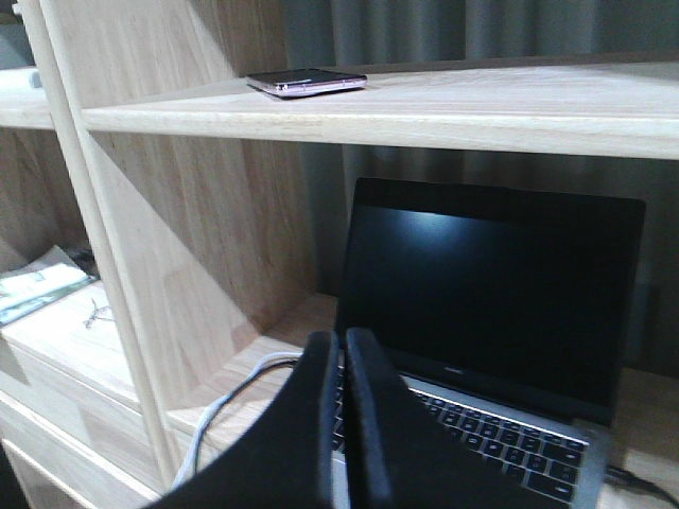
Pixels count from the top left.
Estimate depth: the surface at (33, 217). 1.005 meters
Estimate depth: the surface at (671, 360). 0.588 meters
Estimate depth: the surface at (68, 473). 0.827 meters
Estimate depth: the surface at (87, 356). 0.699 meters
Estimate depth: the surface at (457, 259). 0.556 meters
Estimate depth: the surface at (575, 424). 0.487 meters
